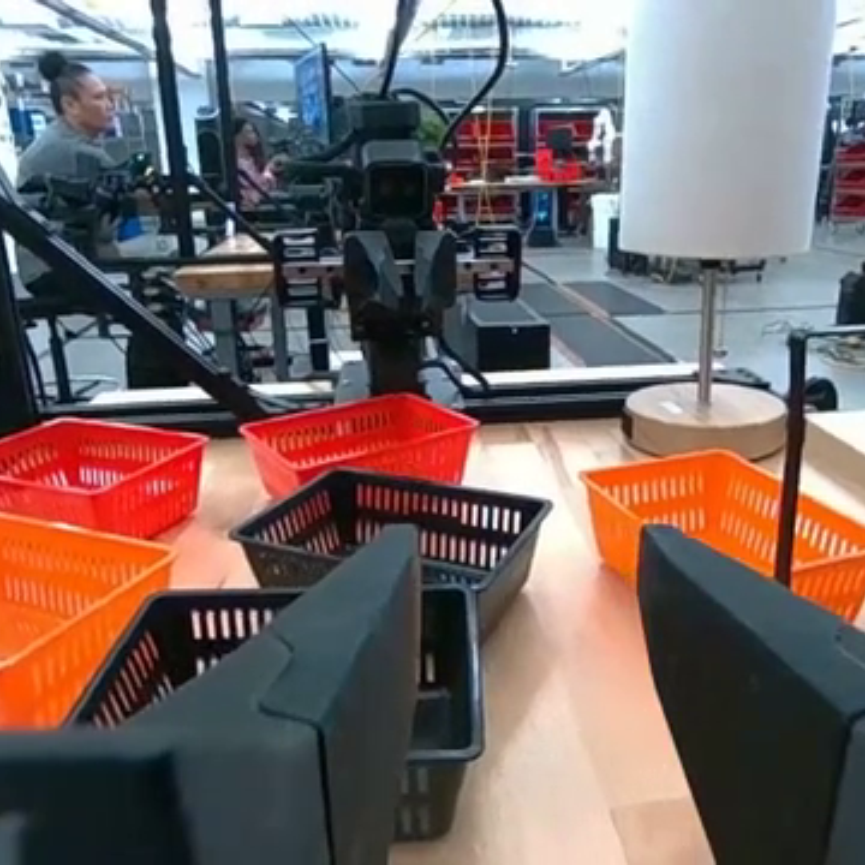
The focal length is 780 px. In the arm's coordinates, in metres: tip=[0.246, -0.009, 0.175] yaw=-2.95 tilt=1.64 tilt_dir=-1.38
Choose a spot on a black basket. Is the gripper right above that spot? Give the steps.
Black basket: pixel (479, 527)
Spot straight below the gripper: below the image
Offset right in the image ≈ -0.008 m
Offset up in the image ≈ 0.382 m
Image right, in the arm's axes = (cos(yaw), sin(yaw)) = (cos(-2.95), sin(-2.95)) = (-0.982, -0.190)
Image up, in the arm's axes = (-sin(yaw), cos(yaw)) = (0.190, -0.982)
Move = offset right × image right + offset up × image up = -0.008 × (-0.982, -0.190) + 0.382 × (0.190, -0.982) = (0.080, -0.374) m
Goal = tip + move = (0.246, -0.009) + (0.080, -0.374) = (0.326, -0.383) m
Distance to move = √(0.080² + (-0.374)²) = 0.382 m
Lined up (within 0.02 m)? 0.382 ≥ 0.02, so no
